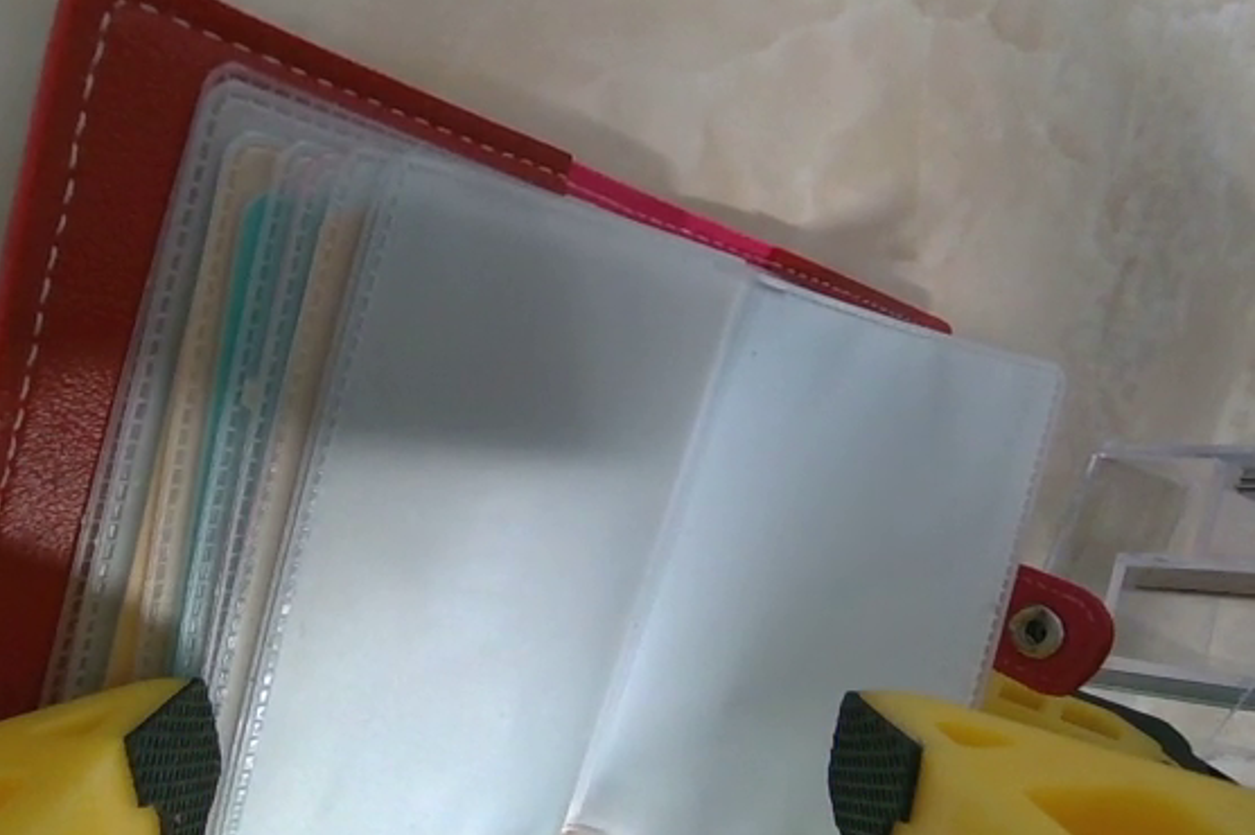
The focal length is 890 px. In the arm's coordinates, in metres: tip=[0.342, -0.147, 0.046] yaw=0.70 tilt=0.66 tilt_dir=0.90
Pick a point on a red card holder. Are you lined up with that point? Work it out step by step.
Red card holder: at (138, 37)
Spot straight below the gripper: (423, 637)
Offset right in the picture ~ -0.023 m
Offset up in the picture ~ 0.069 m
Picture right, in the arm's axes = (cos(yaw), sin(yaw)) = (cos(0.70), sin(0.70)) = (0.765, 0.644)
Picture up, in the arm's axes = (-sin(yaw), cos(yaw)) = (-0.644, 0.765)
Move = offset right * picture right + offset up * picture up = -0.023 * (0.765, 0.644) + 0.069 * (-0.644, 0.765) = (-0.062, 0.038) m
Target = tip + move = (0.342, -0.147) + (-0.062, 0.038) = (0.280, -0.109) m
Distance to move = sqrt((-0.062)**2 + 0.038**2) = 0.073 m
Lined up (within 0.02 m)? 0.073 >= 0.02, so no
